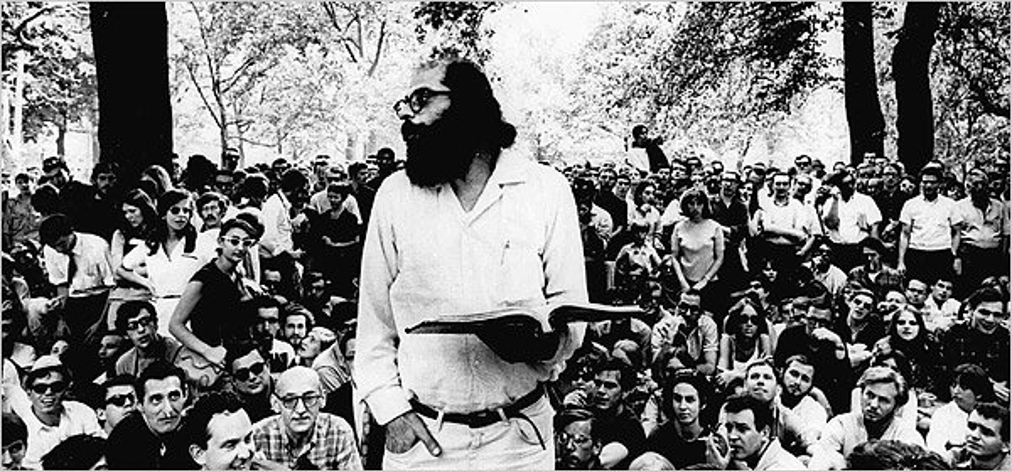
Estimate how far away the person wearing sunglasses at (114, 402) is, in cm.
378.7
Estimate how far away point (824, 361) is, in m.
4.215
